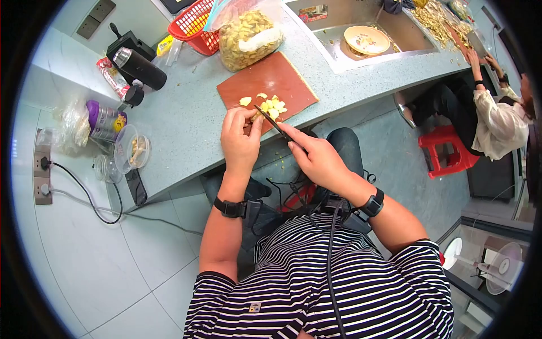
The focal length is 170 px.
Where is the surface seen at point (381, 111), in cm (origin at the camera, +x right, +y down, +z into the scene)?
(82.6, -41.9, 113.5)

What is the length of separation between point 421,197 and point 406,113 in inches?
27.46

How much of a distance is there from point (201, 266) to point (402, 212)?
1.480ft

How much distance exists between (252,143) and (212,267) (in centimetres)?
29.0

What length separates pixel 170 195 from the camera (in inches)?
33.48

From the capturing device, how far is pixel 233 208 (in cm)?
36.3

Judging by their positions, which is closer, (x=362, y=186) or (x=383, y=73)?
(x=362, y=186)

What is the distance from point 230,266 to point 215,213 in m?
0.134

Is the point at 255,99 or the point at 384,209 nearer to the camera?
the point at 384,209

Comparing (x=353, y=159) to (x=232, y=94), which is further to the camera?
(x=353, y=159)

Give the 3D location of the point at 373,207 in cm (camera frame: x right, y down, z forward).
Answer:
(18.5, 8.2, 28.7)

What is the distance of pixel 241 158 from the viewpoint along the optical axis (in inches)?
13.76

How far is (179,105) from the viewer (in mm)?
438

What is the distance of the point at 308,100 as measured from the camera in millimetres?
388

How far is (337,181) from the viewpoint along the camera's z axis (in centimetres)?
30.8

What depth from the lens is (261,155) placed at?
117.1 cm

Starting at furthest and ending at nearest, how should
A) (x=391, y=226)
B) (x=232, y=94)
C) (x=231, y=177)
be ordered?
(x=232, y=94) → (x=231, y=177) → (x=391, y=226)

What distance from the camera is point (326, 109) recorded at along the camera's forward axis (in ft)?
1.296

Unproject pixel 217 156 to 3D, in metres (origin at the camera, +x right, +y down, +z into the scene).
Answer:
(-0.148, -0.020, 0.416)

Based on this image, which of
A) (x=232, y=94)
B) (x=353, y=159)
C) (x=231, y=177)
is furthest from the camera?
(x=353, y=159)

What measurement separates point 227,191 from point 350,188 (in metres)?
0.251

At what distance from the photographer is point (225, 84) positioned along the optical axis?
409 mm

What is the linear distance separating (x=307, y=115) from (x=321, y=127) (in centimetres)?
80.4
